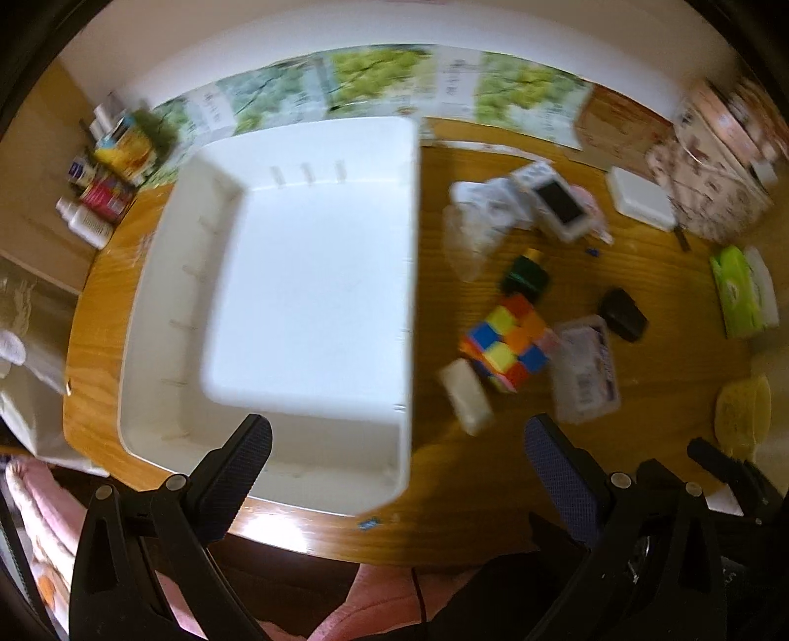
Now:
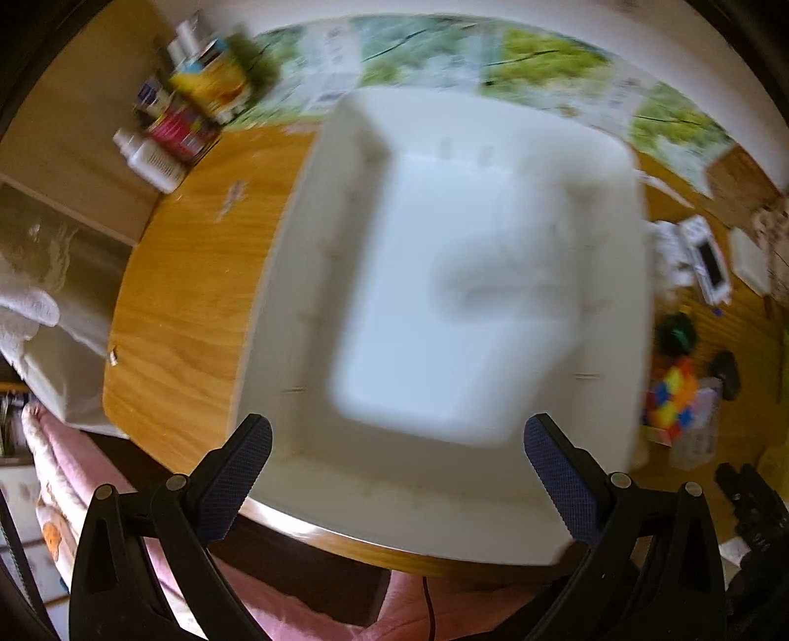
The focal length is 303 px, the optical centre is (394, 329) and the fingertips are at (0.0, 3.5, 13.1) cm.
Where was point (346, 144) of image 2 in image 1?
[204, 190]
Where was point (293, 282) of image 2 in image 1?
[162, 298]
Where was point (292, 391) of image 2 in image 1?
[172, 383]
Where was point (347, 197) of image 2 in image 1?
[210, 231]
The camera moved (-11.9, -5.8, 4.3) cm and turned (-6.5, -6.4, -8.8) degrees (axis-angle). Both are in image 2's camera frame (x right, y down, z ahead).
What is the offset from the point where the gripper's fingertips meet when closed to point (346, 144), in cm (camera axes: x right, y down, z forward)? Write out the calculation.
In image 1: (204, 190)
Lens distortion: too large to triangulate
Estimated depth: about 22.9 cm
Right of the camera: about -4.3 cm
Down from the camera: about -16.3 cm
From the fingertips = (right, down, depth) - fingertips = (-4.3, -16.3, 22.9) - (0.0, 3.5, 13.1) = (-4.3, -19.8, 9.8) cm
Would closing now pinch that exact spot? no
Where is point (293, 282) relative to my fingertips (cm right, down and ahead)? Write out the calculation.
In image 1: (162, 298)
Lens distortion: too large to triangulate
Estimated depth: about 20.0 cm
Right of the camera: about -7.1 cm
Down from the camera: about -3.2 cm
From the fingertips = (right, down, depth) - fingertips = (-7.1, -3.2, 20.0) - (0.0, 3.5, 13.1) = (-7.1, -6.7, 6.9) cm
Would closing now pinch that exact spot? no
